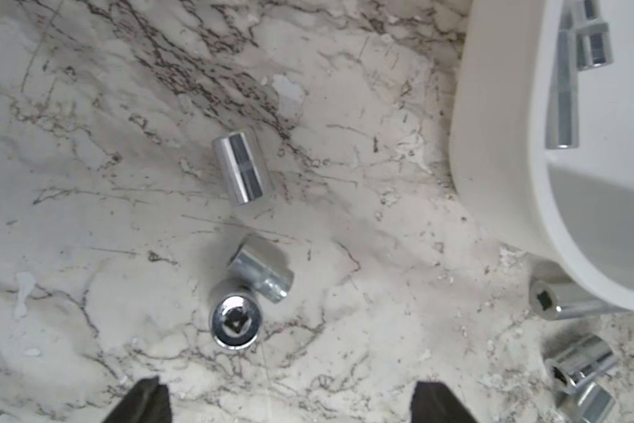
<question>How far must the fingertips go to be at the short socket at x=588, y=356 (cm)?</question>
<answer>16.7</answer>
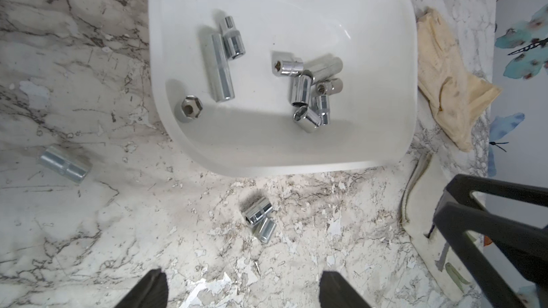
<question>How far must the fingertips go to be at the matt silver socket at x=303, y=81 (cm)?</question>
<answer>18.0</answer>
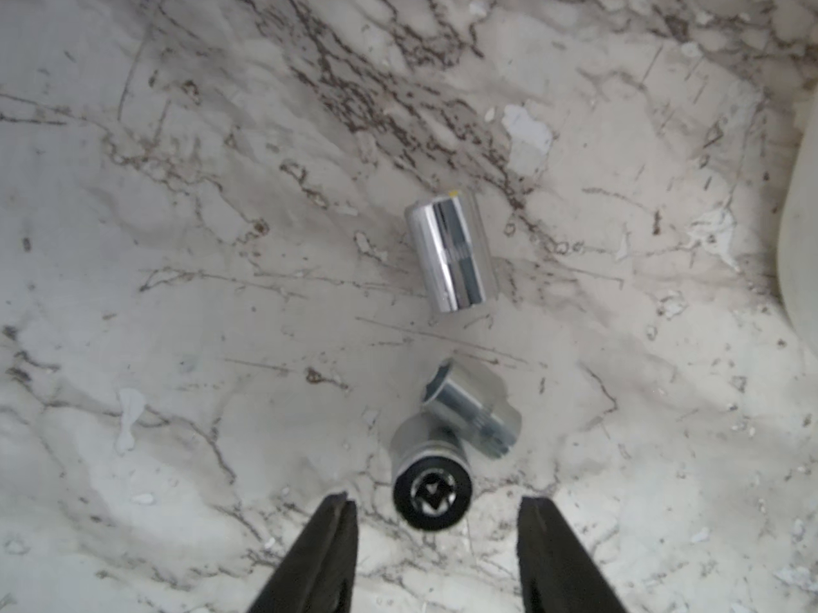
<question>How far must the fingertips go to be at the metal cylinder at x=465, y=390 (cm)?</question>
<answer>2.7</answer>
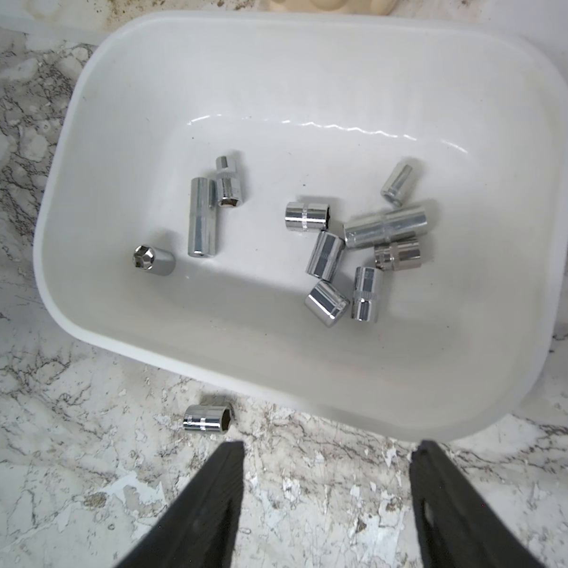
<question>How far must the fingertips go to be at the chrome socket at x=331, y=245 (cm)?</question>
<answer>11.8</answer>
